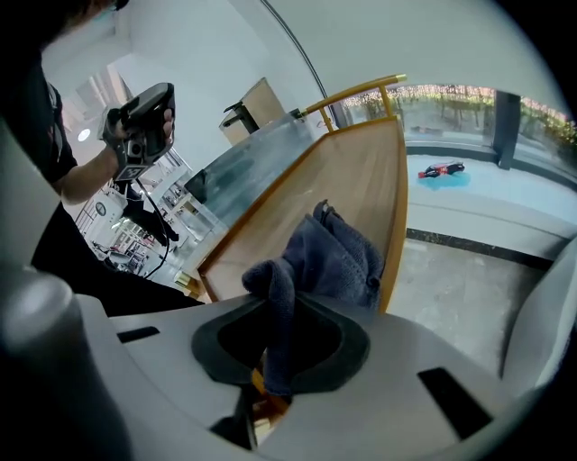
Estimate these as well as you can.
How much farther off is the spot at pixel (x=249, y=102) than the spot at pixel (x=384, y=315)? Roughly 47.9 cm
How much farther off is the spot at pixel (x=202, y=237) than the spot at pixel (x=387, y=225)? Roughly 150.5 cm
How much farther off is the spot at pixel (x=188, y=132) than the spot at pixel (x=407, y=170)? Roughly 100.2 cm
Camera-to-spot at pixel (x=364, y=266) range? Roughly 10.7 cm
